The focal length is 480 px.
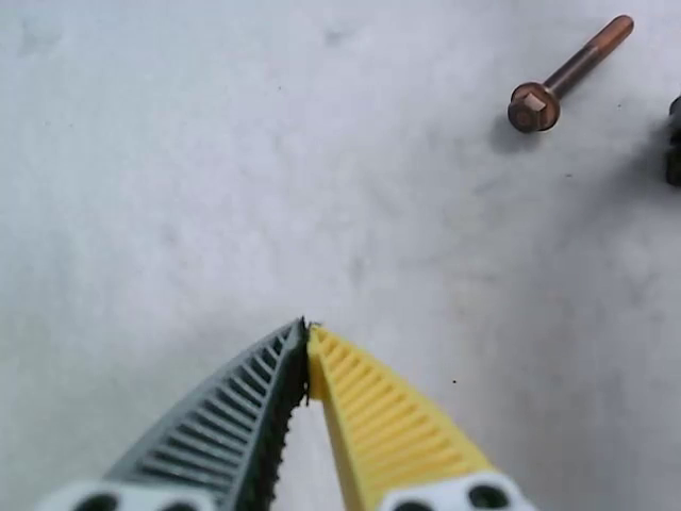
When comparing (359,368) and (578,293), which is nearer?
(359,368)

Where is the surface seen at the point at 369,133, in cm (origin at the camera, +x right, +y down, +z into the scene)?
(1.2, -5.0, 19.8)

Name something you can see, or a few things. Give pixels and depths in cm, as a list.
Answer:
- copper bolt [566,78]: 18.6 cm

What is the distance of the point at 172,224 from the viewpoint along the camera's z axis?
0.190m

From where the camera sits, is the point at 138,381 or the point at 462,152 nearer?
the point at 138,381

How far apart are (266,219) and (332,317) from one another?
48 millimetres

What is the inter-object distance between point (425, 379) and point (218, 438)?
87 mm

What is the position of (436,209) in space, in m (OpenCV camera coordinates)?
(0.036, -0.017, 0.182)

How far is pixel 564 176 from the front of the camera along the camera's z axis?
182mm

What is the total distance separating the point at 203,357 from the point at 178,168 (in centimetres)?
8.0

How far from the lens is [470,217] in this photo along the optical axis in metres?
0.179

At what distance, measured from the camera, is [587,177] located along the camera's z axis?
181 mm

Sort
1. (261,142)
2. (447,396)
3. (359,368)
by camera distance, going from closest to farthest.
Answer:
1. (359,368)
2. (447,396)
3. (261,142)

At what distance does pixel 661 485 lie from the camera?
14.1 cm

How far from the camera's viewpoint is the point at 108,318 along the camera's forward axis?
17.7cm

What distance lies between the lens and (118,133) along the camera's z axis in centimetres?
20.9

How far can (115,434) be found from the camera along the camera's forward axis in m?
0.161
